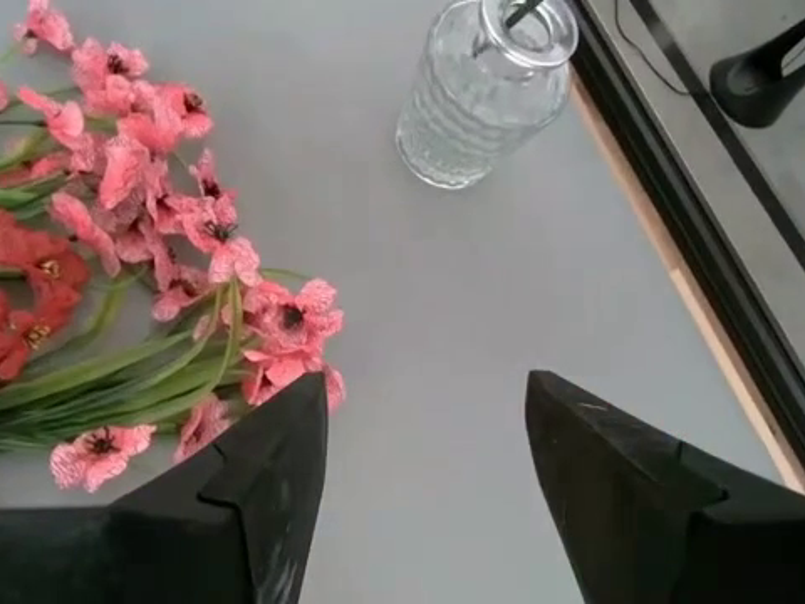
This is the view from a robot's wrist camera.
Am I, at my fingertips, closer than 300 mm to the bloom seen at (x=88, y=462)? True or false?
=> True
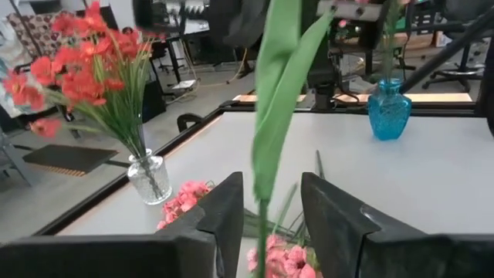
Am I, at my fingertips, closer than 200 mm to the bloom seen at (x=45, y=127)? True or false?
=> False
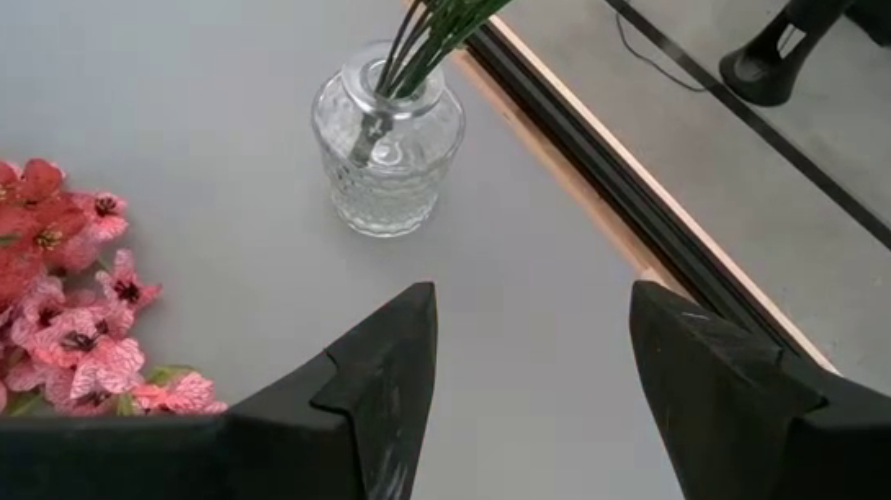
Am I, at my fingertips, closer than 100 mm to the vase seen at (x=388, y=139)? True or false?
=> False
